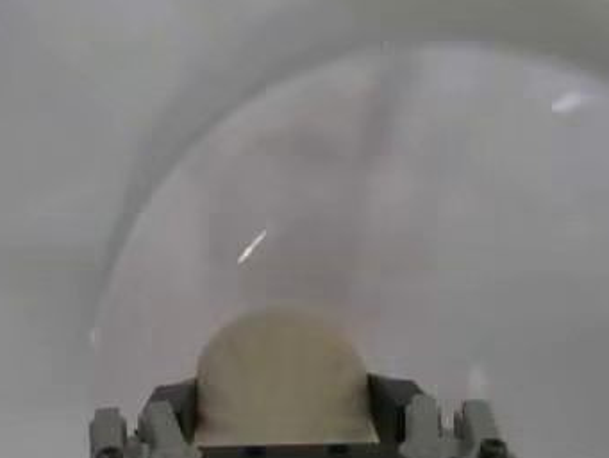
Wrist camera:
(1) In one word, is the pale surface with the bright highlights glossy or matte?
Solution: Glossy
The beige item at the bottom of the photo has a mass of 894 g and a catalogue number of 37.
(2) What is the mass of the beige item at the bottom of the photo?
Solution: 894 g
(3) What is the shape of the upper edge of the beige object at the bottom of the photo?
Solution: Rounded, like a dome
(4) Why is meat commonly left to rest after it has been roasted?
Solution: Resting allows the meat to retain more of its juices when it is carved.
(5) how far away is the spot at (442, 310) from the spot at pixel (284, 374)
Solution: I get 9.2 centimetres.
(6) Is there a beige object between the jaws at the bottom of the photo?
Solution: Yes, a beige object is between the jaws.
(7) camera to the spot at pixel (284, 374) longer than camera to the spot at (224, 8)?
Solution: No.
